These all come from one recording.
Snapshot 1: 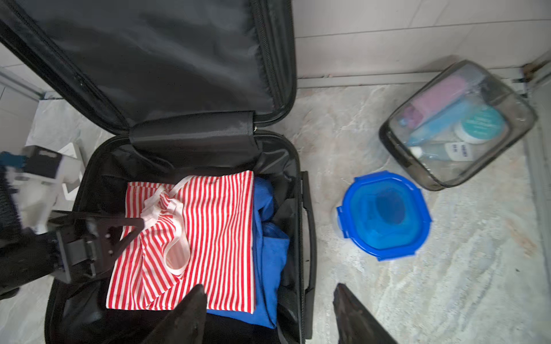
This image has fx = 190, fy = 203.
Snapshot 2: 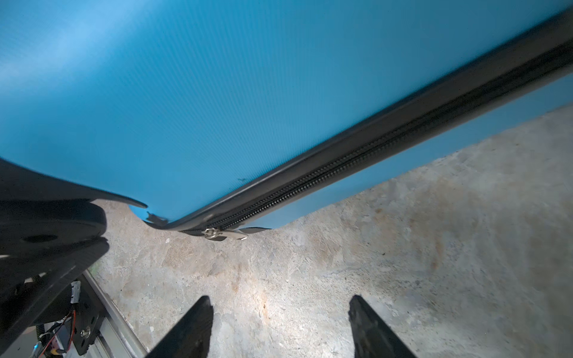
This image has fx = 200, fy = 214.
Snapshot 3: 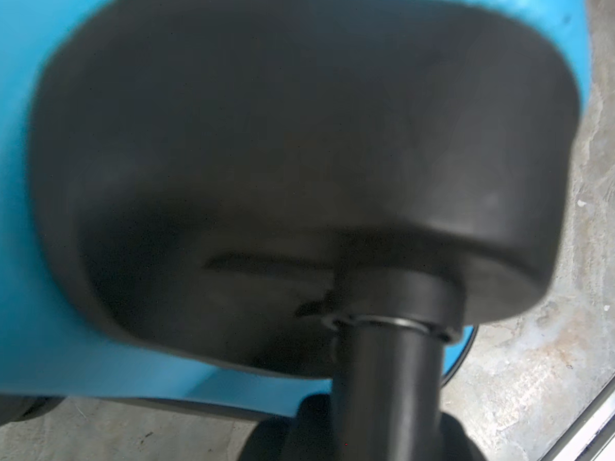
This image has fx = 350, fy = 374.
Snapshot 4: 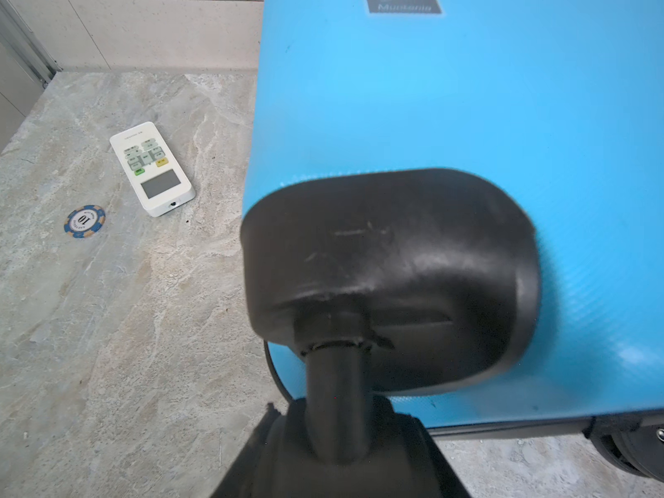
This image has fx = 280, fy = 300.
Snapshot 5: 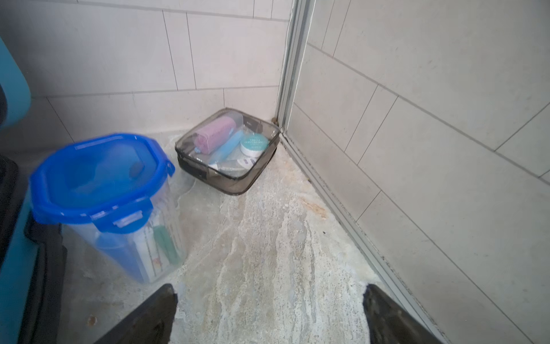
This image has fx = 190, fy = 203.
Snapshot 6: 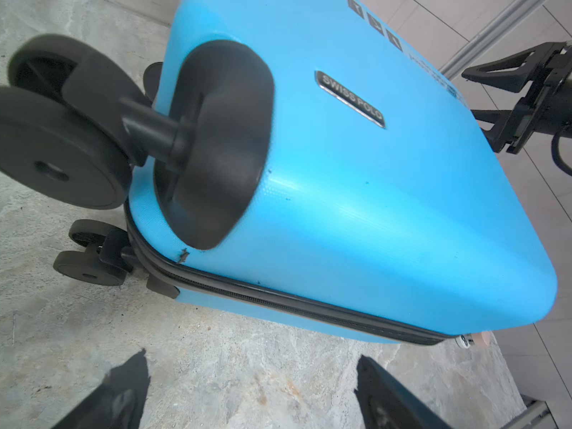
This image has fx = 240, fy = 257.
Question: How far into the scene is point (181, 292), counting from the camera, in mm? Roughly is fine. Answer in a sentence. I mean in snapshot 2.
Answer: It's roughly 269 mm from the lens.

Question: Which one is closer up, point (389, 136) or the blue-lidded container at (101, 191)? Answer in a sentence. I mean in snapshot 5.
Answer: That would be the blue-lidded container at (101, 191).

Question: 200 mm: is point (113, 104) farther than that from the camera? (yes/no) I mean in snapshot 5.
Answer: Yes.

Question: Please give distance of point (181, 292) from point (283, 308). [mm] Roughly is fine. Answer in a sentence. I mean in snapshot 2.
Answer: It comes to 149 mm.

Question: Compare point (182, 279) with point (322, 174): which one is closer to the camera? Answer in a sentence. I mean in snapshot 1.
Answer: Point (182, 279) is closest.

